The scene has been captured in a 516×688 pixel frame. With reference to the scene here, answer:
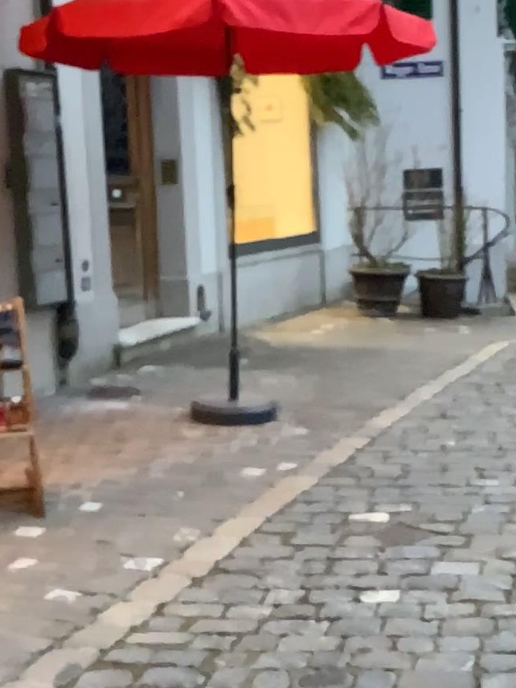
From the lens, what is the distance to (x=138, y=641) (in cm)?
357

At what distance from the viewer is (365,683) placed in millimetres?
3196

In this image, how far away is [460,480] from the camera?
4905 millimetres

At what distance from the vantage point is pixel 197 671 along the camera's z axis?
335cm

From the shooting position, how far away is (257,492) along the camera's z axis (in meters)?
4.86

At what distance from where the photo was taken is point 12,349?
16.2ft
